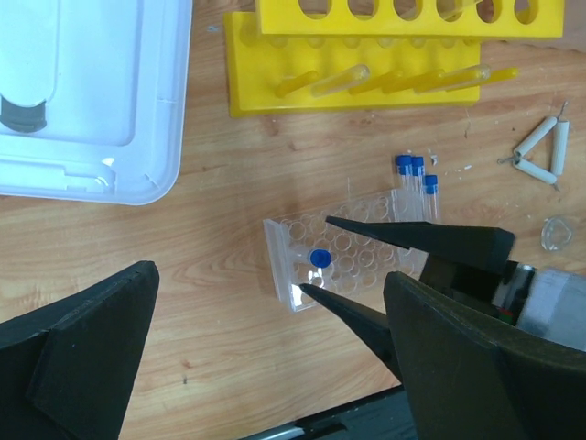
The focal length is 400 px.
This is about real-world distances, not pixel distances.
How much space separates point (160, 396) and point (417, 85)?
0.336 m

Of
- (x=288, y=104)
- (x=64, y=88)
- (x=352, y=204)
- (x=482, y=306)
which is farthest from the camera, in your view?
(x=352, y=204)

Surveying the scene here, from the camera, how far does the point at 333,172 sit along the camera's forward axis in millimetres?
355

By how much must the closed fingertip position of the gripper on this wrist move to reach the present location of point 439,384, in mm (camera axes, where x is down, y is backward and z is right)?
(21, 48, 46)

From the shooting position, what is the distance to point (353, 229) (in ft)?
0.872

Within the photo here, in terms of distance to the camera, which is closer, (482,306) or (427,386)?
(427,386)

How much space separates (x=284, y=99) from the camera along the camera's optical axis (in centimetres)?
31.6

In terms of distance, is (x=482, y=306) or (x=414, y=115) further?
(x=414, y=115)

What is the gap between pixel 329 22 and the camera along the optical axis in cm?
23.9

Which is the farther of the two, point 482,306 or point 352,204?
point 352,204

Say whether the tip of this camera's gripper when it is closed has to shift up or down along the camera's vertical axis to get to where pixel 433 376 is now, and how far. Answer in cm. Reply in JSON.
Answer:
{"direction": "down", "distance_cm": 2.1}

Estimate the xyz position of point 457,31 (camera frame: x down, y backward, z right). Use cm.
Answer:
(-12.6, -27.0, 10.9)

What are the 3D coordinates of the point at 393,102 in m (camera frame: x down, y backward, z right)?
(-0.102, -0.350, 0.087)

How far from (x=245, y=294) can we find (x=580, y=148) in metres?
0.398

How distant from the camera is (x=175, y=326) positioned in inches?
12.87

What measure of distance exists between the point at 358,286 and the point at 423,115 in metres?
0.171

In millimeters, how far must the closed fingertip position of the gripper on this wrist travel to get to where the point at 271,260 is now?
186

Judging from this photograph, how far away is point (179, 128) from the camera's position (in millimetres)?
294

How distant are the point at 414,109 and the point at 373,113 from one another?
0.043m

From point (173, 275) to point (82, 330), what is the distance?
0.236 metres

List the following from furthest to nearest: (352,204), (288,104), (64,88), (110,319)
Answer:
1. (352,204)
2. (288,104)
3. (64,88)
4. (110,319)

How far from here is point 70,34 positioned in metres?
0.268

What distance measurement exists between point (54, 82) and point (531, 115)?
440 millimetres

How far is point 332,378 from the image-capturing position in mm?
386

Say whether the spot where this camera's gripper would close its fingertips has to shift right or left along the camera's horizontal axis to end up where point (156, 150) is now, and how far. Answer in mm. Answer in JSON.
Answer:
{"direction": "left", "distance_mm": 94}

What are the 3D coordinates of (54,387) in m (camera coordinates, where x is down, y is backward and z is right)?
(0.034, -0.078, -0.049)

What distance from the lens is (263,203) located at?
337mm
